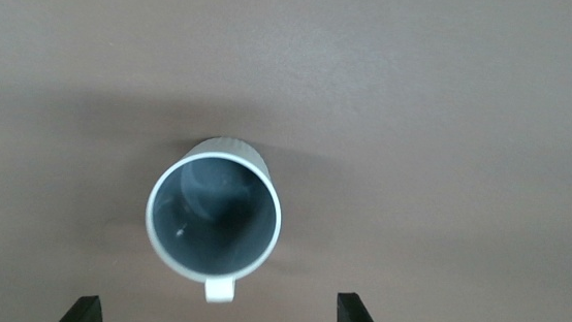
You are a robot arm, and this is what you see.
- required lateral move for the cup: Left
- the cup axial distance ahead of gripper: 18 centimetres
